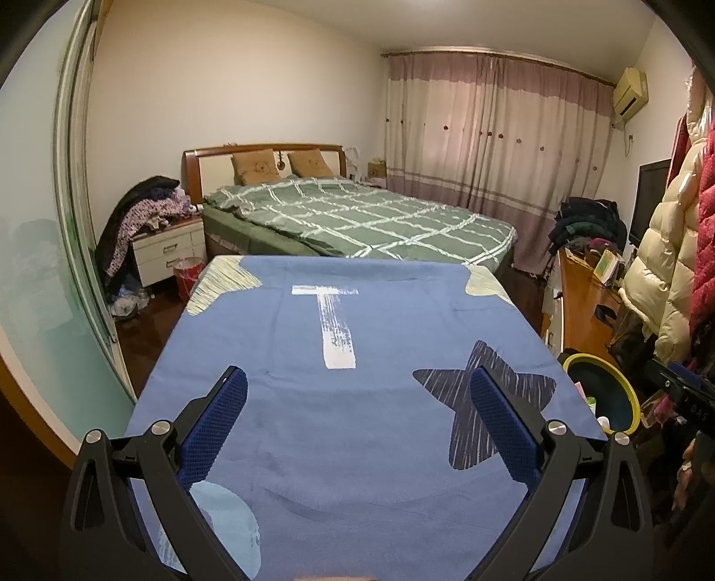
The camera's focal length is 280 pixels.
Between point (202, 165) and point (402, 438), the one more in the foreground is point (402, 438).
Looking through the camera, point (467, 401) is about 0.297 metres away.
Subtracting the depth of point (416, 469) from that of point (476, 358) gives 0.145 metres.
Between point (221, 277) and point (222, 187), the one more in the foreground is point (221, 277).
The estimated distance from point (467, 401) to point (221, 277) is 0.473 metres.
